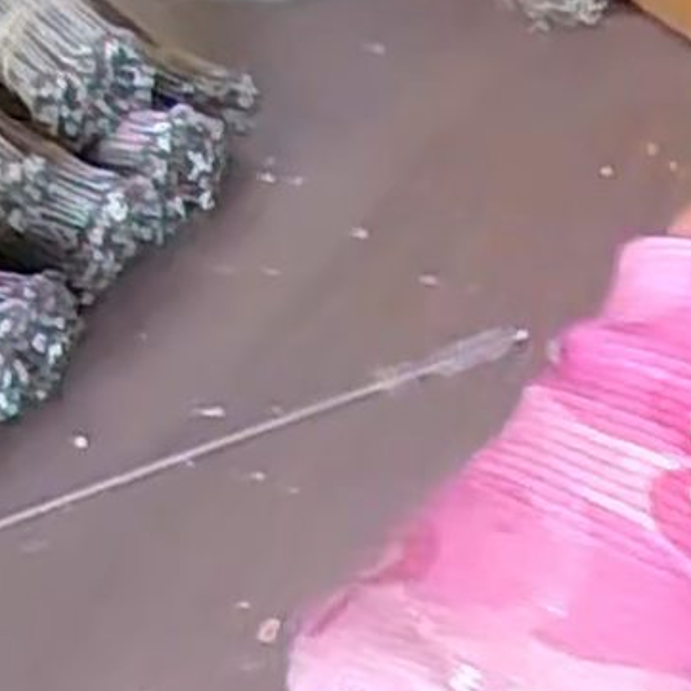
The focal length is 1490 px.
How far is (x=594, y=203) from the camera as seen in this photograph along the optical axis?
0.607m

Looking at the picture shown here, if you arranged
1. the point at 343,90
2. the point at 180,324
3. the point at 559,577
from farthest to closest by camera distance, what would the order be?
the point at 343,90, the point at 180,324, the point at 559,577

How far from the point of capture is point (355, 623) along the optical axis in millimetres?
234

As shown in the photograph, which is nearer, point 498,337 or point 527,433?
point 527,433

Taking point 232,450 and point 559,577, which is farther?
point 232,450

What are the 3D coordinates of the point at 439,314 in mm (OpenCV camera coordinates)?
(33, -11, 529)

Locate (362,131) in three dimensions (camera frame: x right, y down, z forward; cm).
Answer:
(0.7, -9.5, 66.5)

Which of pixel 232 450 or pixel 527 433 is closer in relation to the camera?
pixel 527 433

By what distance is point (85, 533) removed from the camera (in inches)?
16.94

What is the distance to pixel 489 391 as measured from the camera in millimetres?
491

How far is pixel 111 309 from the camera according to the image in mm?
544

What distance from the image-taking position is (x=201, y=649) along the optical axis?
1.288 feet

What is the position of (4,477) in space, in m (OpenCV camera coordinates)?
(-0.105, 0.041, 0.454)

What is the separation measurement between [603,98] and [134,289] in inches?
9.98

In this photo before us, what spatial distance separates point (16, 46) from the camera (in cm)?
56.5

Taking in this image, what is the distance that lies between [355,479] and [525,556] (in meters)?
0.222

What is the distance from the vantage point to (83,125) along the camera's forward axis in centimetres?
57.0

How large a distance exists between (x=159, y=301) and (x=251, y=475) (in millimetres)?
112

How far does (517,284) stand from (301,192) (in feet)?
0.379

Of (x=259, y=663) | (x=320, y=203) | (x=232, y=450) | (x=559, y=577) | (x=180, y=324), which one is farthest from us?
(x=320, y=203)

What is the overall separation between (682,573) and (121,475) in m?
0.260

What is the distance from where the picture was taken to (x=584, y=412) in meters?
0.239
